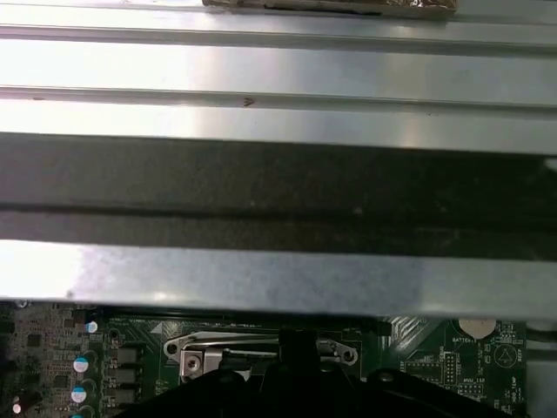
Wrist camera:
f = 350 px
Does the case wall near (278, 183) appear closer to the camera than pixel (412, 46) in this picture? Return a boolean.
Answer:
true
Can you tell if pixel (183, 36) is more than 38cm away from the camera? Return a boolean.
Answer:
false
